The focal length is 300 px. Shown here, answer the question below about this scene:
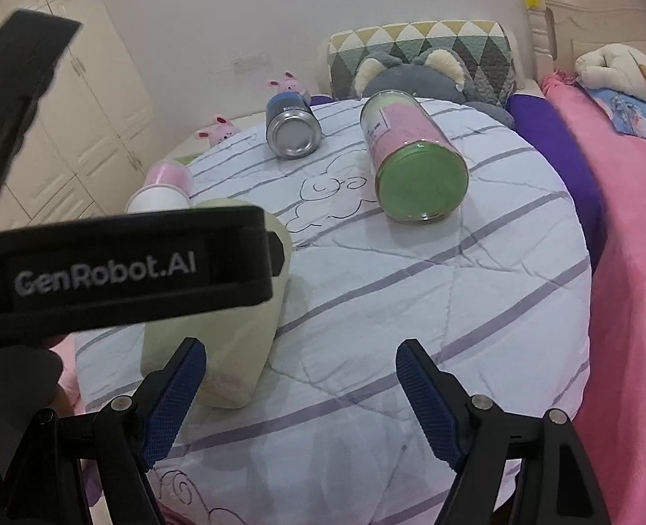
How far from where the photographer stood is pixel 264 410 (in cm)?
14.2

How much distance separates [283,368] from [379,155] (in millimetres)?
146

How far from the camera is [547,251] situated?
0.509ft

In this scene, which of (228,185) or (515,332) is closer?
(515,332)

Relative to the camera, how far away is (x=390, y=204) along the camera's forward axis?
198 mm

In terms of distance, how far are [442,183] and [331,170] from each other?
0.139 m

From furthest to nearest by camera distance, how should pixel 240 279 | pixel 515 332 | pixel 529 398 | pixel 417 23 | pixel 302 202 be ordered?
pixel 417 23, pixel 302 202, pixel 515 332, pixel 529 398, pixel 240 279

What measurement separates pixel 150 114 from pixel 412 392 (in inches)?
90.23

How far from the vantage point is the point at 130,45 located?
1293 mm

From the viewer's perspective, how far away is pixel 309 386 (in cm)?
14.6

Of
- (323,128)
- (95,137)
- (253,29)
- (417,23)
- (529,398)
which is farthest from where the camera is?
(95,137)

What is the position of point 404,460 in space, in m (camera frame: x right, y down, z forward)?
(0.037, 0.086, 0.107)

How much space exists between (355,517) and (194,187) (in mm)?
406

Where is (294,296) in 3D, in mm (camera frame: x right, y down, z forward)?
(-18, 22, 194)

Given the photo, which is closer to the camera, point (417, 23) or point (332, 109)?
point (332, 109)

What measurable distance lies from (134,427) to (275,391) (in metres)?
0.096

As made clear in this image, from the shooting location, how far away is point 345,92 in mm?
958

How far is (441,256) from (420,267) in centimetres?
1.6

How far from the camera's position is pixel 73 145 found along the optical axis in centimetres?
124.6

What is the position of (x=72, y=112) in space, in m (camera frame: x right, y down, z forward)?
(-1.515, -0.946, 1.166)

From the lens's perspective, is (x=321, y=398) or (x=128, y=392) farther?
(x=128, y=392)

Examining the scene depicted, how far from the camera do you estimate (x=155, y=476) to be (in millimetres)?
121

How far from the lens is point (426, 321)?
15.3cm
